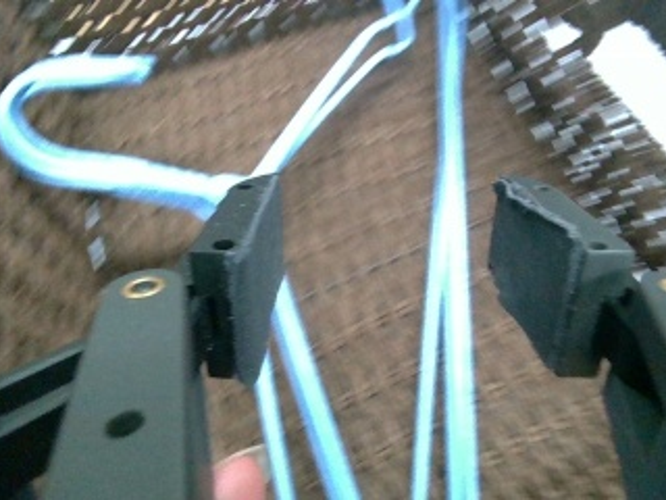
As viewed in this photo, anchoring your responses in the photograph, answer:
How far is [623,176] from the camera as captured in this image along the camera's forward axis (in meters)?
0.21

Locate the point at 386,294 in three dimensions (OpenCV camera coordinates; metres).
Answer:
(0.027, 0.022, 0.224)

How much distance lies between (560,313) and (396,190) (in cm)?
17.1

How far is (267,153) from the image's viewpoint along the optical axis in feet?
0.84

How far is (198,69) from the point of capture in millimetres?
281

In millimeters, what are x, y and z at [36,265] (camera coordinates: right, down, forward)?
(-103, 5, 162)

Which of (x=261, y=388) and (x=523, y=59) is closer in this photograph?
(x=261, y=388)

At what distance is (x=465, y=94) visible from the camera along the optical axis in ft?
0.89

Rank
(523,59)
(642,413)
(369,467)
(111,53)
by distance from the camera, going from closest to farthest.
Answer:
(642,413)
(369,467)
(523,59)
(111,53)

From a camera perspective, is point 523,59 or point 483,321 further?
point 523,59

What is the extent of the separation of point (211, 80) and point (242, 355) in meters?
0.23

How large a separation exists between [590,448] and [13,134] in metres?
0.27

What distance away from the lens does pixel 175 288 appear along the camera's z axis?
0.08 metres

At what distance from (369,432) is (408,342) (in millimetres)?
44

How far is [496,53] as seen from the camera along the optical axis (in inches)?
10.62

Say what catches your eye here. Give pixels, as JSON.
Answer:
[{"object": "blue hangers", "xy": [448, 209]}, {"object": "hanger hook", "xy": [73, 165]}]

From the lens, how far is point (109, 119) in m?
0.27

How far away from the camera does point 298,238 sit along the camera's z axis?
0.774 feet
